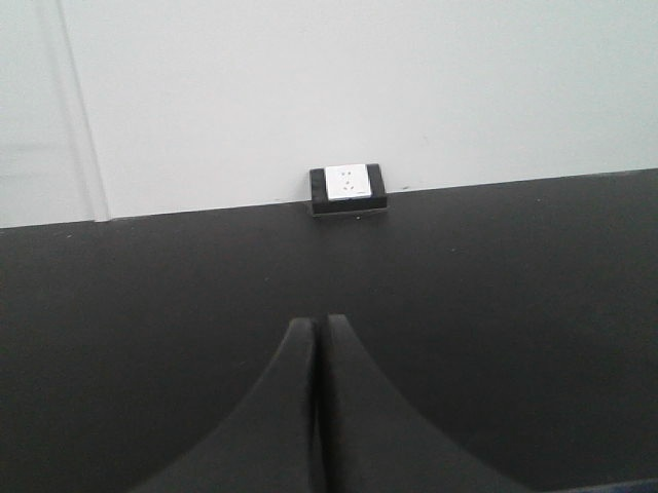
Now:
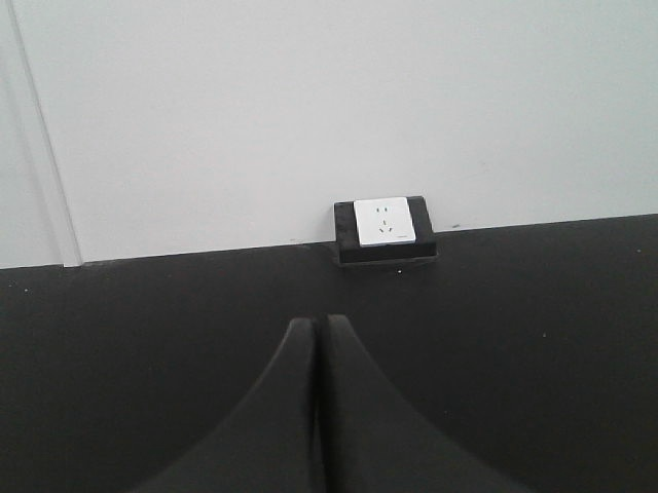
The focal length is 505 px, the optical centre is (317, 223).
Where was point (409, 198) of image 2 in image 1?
[368, 165]
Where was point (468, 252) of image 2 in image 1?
[411, 204]
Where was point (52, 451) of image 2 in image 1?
[112, 317]
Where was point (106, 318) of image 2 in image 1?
[135, 250]
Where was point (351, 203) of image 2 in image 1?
[322, 169]
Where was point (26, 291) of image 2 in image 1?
[69, 236]
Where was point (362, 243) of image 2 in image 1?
[330, 198]
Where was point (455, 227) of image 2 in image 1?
[405, 189]
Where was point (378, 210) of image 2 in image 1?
[343, 173]
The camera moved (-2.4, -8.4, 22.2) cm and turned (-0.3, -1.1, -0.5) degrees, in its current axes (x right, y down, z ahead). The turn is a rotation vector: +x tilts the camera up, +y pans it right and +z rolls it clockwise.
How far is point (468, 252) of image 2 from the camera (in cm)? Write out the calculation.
Same point in image 1: (411, 204)
Lens distortion: small
Corrected for the turn = (411, 204) rotated by (0.3, 1.1, 0.5) degrees = (421, 202)
Disparity in y = 202 - 252 = -50 px
Pixels from centre = 202 - 223 = -21 px
Depth = (focal length × move down - pixels from centre × move ahead) / disparity = (505 × (-8.4) - (-21) × 22.2) / (-50) = (-4242 - (-466.2)) / (-50) = -3775.8 / (-50) = 75.5 cm
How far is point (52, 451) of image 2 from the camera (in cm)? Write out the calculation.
Same point in image 1: (112, 317)
Lens distortion: small
Corrected for the turn = (112, 317) rotated by (0.3, 1.1, 0.5) degrees = (123, 312)
Disparity in y = 312 - 451 = -139 px
Pixels from centre = 312 - 223 = 89 px
Depth = (focal length × move down - pixels from centre × move ahead) / disparity = (505 × (-8.4) - 89 × 22.2) / (-139) = (-4242 - 1975.8) / (-139) = -6217.8 / (-139) = 44.7 cm
